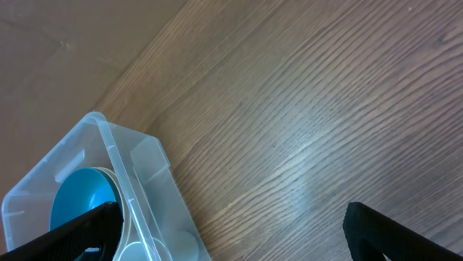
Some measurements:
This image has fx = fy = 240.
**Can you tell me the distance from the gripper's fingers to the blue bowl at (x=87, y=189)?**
Around 43.5 cm.

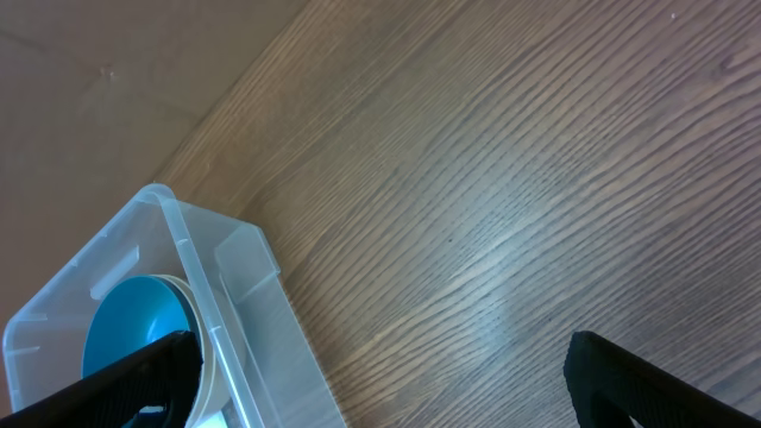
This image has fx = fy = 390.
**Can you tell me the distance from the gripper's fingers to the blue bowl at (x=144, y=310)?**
Around 43.5 cm.

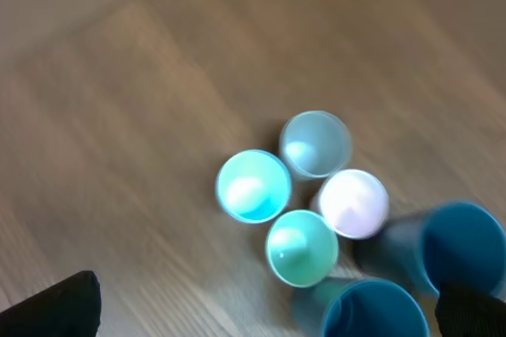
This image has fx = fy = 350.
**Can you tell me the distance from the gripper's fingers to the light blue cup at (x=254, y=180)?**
Around 32.5 cm.

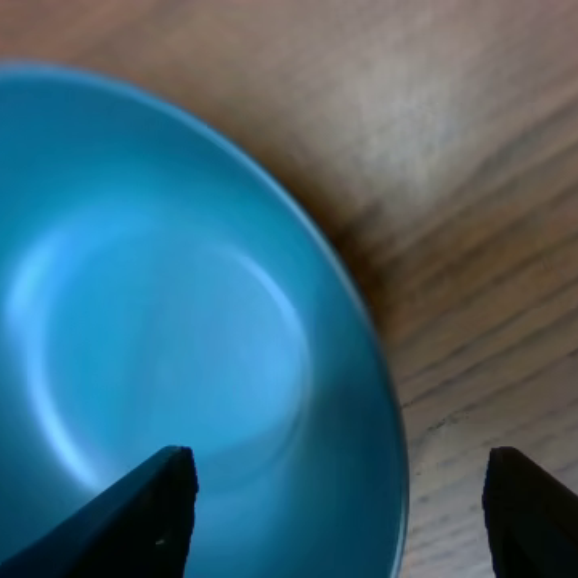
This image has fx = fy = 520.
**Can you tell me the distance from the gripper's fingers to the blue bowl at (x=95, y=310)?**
Around 12.4 cm.

